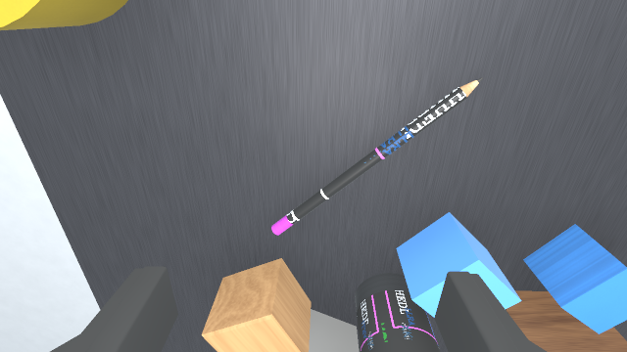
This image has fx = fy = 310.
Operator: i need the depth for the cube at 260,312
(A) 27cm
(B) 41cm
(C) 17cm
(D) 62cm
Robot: C
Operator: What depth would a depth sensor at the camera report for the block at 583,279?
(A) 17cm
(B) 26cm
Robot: A
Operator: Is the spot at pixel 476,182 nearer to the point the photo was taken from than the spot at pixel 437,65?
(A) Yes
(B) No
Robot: B
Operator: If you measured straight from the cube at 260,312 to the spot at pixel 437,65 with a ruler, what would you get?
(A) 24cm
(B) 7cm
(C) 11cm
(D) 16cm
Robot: D
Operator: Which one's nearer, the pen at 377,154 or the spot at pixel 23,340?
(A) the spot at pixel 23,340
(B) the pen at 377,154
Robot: B
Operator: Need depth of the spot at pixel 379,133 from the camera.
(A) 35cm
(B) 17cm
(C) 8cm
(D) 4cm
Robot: B
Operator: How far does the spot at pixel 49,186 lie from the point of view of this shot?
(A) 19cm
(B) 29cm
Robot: A
